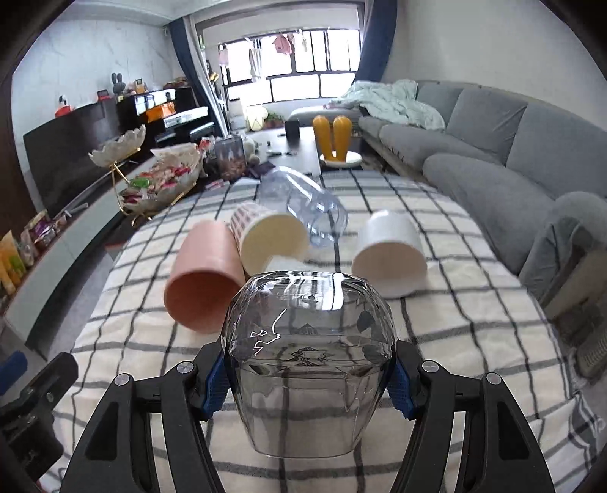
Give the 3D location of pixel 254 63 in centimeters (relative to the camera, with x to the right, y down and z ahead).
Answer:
(-91.3, -340.5, 288.6)

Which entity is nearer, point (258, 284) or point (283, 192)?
point (258, 284)

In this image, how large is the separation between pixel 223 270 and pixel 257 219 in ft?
0.205

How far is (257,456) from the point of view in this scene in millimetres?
116

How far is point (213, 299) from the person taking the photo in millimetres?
207

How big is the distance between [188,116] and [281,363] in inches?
114.55

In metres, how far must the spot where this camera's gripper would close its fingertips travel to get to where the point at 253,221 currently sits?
0.118

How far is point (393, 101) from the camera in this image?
171.2 cm

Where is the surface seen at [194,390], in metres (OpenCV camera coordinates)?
(-0.039, 0.045, 0.065)

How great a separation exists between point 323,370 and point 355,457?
0.338 feet

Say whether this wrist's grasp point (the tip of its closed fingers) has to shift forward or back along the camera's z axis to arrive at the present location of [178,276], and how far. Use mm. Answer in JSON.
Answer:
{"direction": "forward", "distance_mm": 29}

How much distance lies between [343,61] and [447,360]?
4837 millimetres

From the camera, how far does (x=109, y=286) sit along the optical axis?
252 mm

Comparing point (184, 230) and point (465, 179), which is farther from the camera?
point (465, 179)

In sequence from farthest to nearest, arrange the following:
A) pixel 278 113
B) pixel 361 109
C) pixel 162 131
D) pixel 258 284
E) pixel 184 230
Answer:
pixel 278 113 > pixel 361 109 > pixel 162 131 > pixel 184 230 > pixel 258 284

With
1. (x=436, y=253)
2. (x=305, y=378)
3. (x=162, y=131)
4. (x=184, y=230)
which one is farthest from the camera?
(x=162, y=131)

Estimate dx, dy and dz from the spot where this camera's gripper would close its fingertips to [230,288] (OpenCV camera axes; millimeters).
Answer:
(-72, -11, 78)

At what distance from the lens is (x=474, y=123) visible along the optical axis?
1.059m

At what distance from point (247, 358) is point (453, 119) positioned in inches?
77.69

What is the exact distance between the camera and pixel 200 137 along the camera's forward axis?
2279 mm

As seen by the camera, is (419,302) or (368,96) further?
(368,96)

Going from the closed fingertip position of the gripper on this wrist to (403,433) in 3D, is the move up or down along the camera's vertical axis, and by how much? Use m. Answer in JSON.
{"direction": "down", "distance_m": 0.084}

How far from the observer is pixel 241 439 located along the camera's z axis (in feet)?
0.412

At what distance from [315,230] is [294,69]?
15.089 feet

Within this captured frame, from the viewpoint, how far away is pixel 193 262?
0.168 metres

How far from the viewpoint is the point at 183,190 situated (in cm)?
53.2

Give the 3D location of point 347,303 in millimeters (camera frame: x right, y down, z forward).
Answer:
(17, 18, 96)
